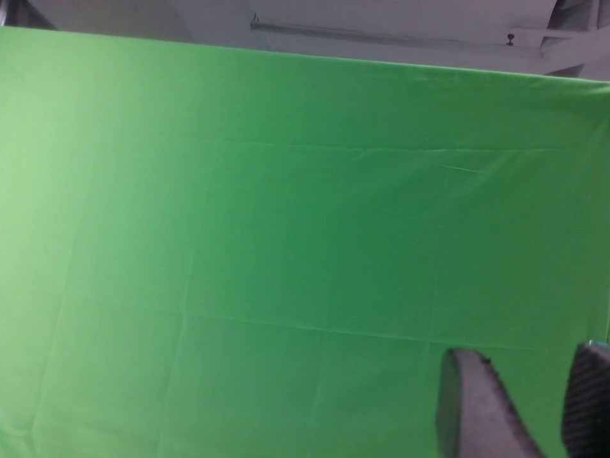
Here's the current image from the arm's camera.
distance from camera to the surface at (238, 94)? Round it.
33 inches

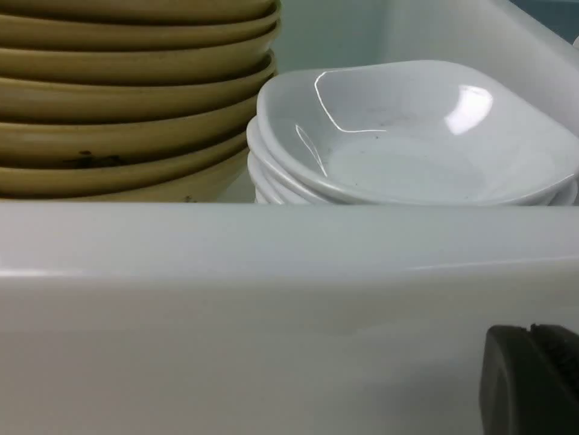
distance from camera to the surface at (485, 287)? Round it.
5 inches

